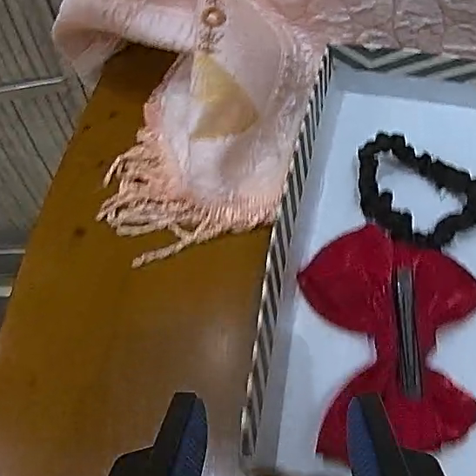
A person stands in front of the camera, facing it. Which of their hands, left or right, is farther from the black scrunchie?
Right.
If the black scrunchie were dragged vertically to the bottom of the photo, would the bottom-right quarter contain it?
Yes.
In a 1x2 grid whose cells are indexed by decreasing x, which cell contains the red satin bow clip, column 1 or column 0?
Column 0.
